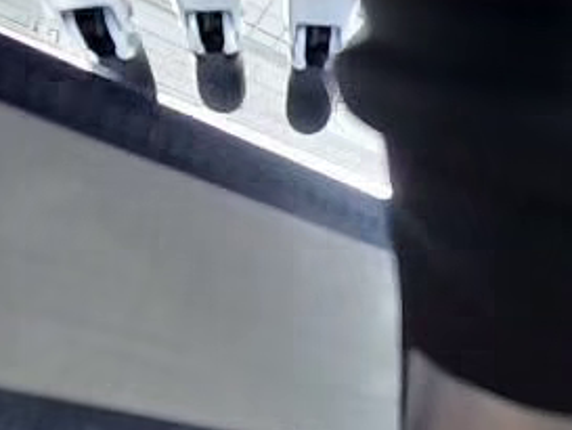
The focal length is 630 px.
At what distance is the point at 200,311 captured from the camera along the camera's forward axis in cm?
10.5

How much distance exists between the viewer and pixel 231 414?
0.105 meters

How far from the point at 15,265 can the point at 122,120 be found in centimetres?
3.3

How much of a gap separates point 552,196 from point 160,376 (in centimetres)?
6.6

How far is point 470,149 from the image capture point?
0.061 metres

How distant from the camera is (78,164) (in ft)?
0.333

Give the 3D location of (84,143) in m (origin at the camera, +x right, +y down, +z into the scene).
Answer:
(-0.032, -0.012, 0.103)

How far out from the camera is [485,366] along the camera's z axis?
0.222ft

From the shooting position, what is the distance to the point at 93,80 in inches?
4.23

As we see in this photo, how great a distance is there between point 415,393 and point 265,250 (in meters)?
0.045

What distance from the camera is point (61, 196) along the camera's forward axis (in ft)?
0.310

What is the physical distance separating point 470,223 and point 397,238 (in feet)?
0.040

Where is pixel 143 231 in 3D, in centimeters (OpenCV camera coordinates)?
(-2.3, 0.3, 10.3)

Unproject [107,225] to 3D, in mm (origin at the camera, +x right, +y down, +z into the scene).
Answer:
(-28, 2, 100)

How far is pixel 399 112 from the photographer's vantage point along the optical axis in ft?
0.213

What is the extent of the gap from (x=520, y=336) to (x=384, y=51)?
0.107 ft

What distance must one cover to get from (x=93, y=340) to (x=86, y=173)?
2.7 cm

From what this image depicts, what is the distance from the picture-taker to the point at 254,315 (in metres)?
0.110
